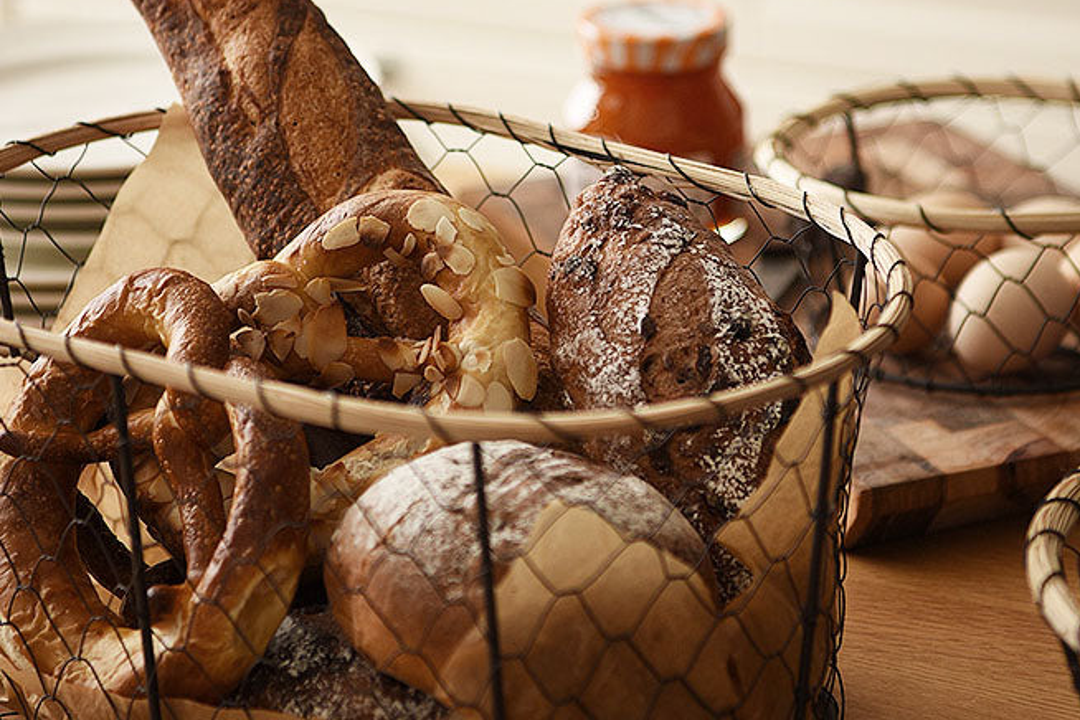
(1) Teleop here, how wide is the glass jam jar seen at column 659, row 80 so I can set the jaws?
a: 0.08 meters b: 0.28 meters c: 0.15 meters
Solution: a
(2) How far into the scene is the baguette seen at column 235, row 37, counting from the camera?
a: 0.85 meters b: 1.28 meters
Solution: b
